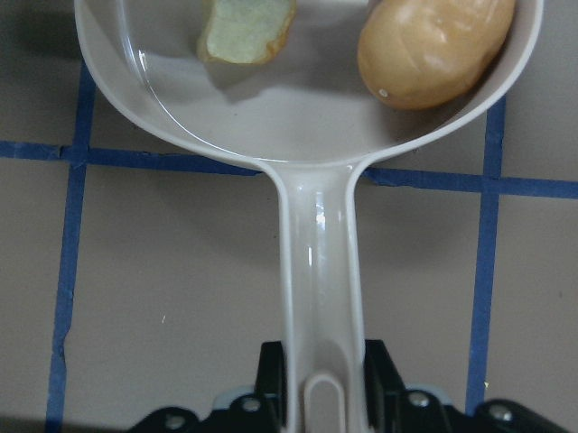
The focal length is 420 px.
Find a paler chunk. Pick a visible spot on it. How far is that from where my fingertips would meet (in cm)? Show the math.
Where the fingertips would meet: at (321, 367), depth ≈ 16.0 cm
Paler chunk: at (246, 27), depth ≈ 21.6 cm
Forward = object depth − fingertip depth = 21.6 − 16.0 = 5.6 cm
Right of the fingertips ≈ -3.5 cm
Down from the fingertips ≈ -15.5 cm
Straight-line distance = √(forward² + right² + down²) = √(5.6² + (-3.5)² + (-15.5)²) = 16.8 cm
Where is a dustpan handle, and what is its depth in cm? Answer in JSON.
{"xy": [316, 271], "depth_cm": 15.8}
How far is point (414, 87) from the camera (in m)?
0.20
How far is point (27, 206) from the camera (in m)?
0.25
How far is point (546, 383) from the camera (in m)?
0.23
